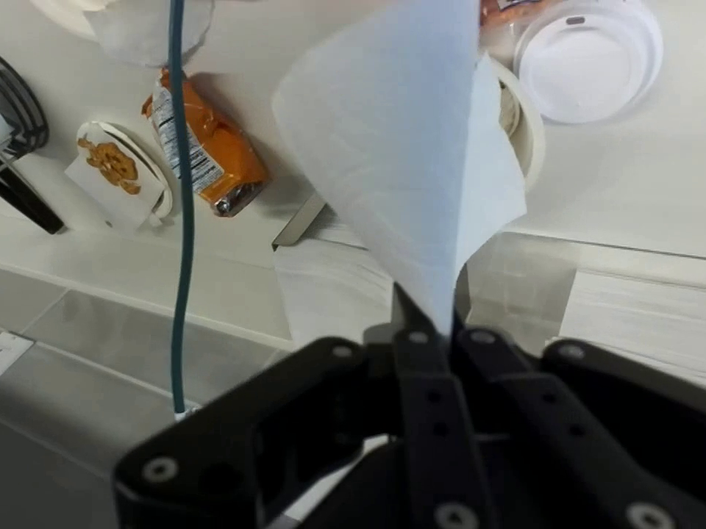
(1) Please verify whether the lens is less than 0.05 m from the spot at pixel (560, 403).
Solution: no
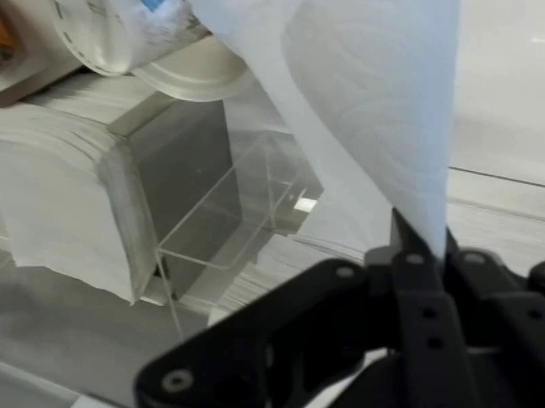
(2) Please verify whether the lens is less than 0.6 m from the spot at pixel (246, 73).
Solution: yes
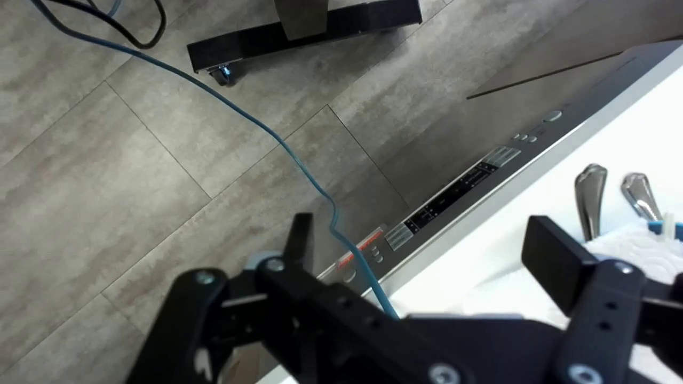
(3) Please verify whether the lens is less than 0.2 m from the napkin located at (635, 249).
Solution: no
